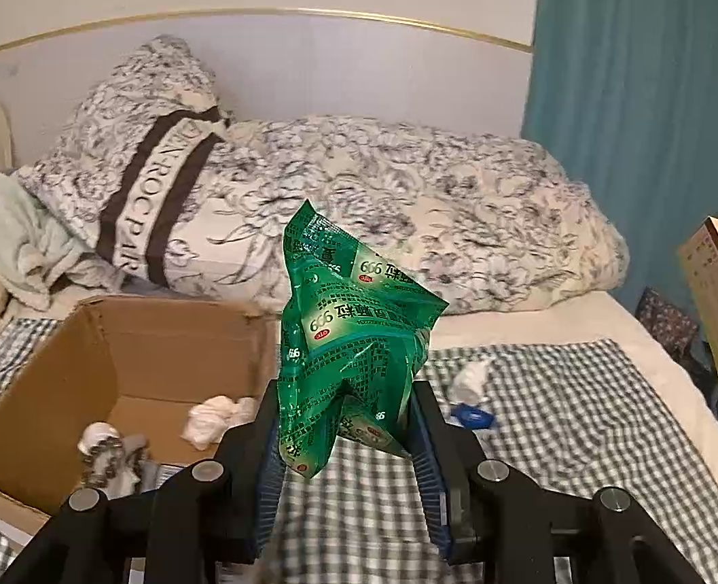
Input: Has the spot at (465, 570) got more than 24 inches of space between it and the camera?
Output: no
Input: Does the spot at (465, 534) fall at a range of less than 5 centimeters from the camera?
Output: no
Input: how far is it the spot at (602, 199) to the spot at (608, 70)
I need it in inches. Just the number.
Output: 20.7
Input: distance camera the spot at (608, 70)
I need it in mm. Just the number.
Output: 1205
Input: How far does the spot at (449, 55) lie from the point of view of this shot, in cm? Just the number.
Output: 117.3
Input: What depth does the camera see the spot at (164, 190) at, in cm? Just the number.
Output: 59.1
